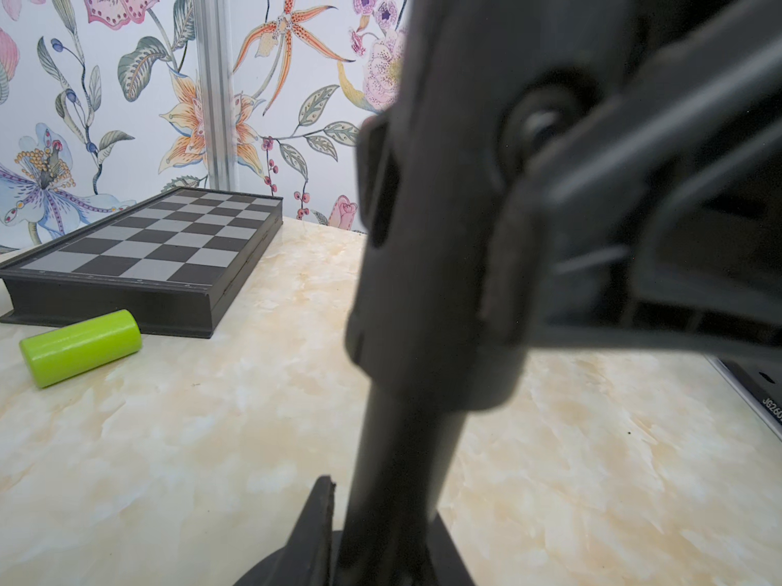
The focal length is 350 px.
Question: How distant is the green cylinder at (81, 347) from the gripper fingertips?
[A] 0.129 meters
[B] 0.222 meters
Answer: B

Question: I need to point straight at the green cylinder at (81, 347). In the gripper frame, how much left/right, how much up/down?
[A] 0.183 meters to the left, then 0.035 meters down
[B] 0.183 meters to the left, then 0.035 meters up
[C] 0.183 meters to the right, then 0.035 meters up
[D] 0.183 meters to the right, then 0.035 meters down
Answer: A

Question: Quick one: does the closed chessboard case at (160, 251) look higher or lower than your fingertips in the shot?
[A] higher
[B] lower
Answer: A

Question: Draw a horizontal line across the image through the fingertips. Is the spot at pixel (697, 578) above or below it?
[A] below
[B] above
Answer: A

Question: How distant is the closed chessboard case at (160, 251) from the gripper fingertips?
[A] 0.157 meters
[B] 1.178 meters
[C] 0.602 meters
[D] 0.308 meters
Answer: D

